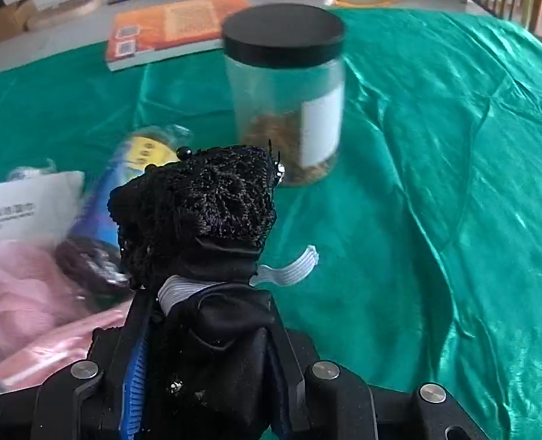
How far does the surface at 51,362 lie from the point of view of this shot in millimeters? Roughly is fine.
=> 163 mm
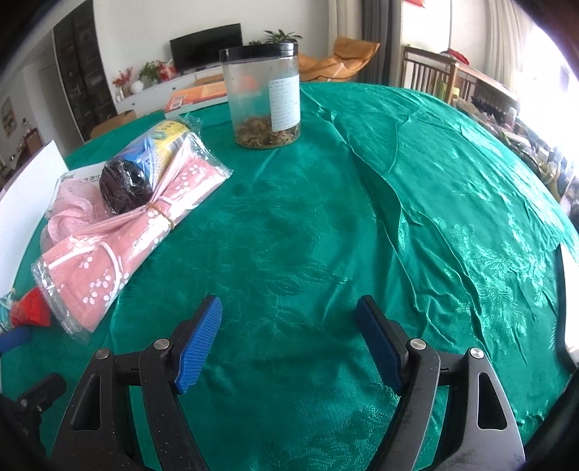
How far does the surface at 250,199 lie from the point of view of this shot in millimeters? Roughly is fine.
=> 183 mm
